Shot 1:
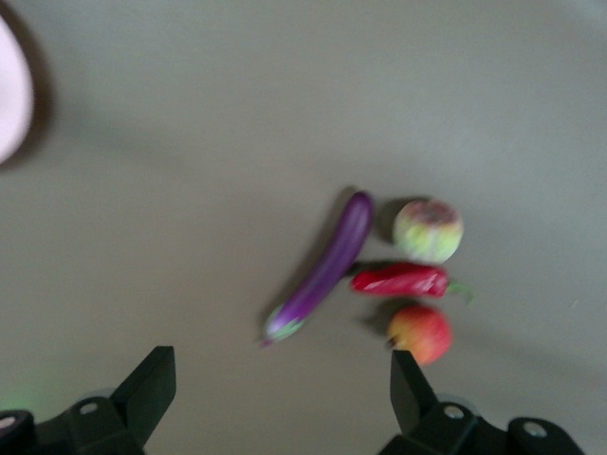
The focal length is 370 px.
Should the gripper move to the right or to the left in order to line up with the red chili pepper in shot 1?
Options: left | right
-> right
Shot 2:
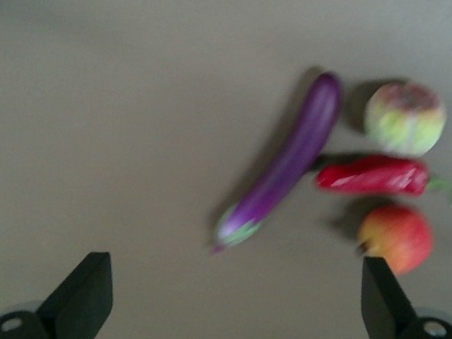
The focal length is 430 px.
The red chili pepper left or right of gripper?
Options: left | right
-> right
